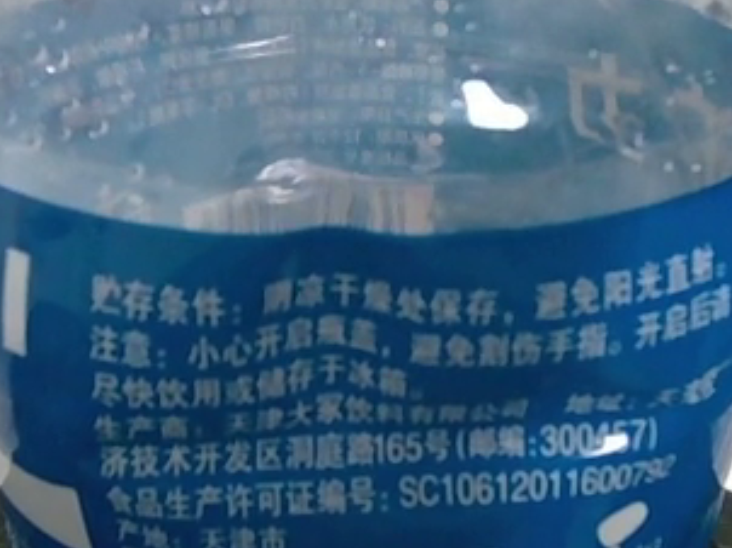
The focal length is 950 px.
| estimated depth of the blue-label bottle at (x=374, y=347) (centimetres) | 5.3 |
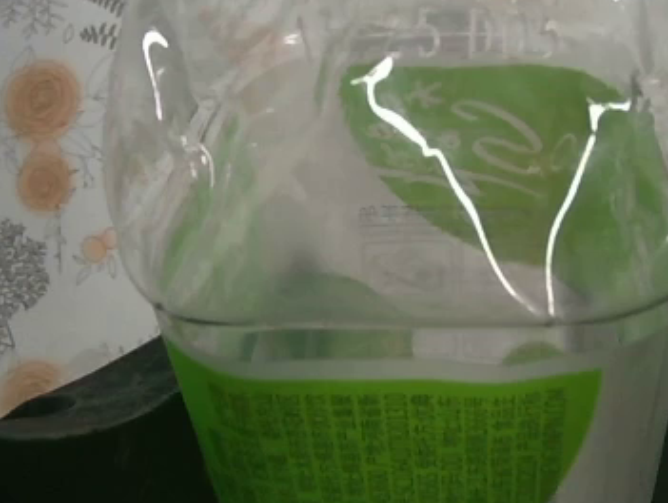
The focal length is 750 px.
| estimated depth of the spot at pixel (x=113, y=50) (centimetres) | 38.0 |
